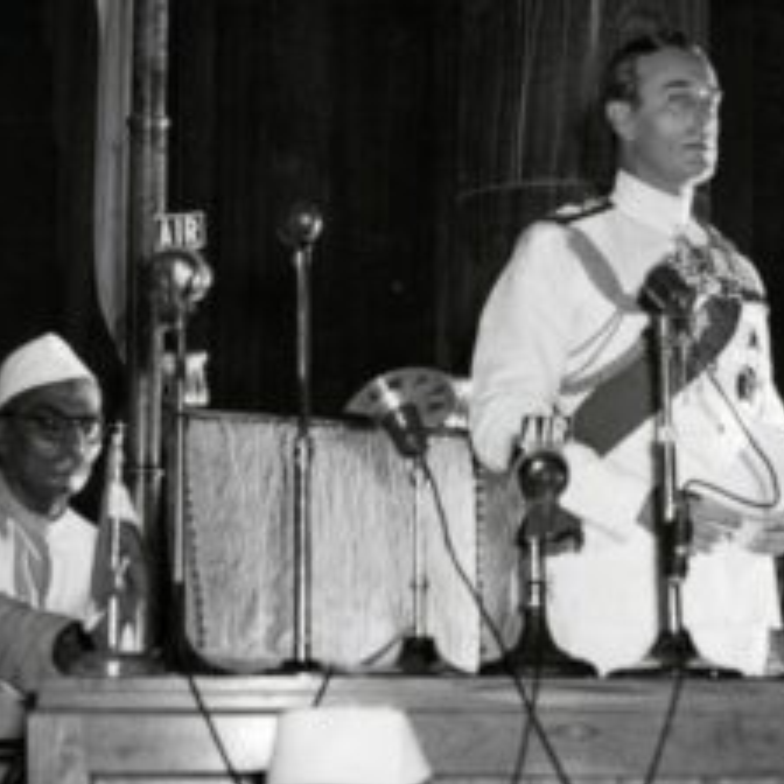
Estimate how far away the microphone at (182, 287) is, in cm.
540.0
